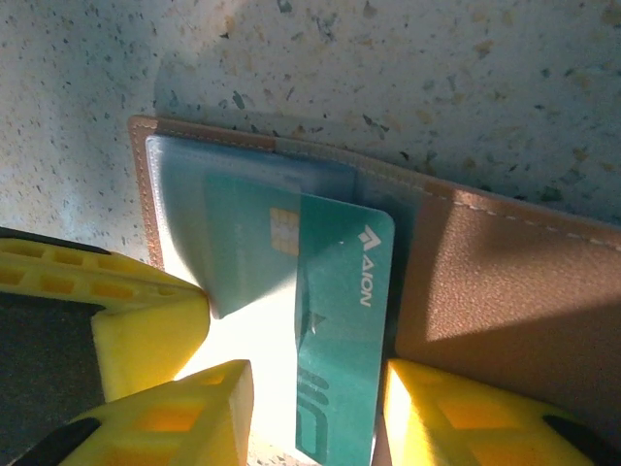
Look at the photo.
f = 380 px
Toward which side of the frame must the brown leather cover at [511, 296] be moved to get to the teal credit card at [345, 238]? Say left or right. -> left
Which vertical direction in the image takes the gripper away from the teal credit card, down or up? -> down
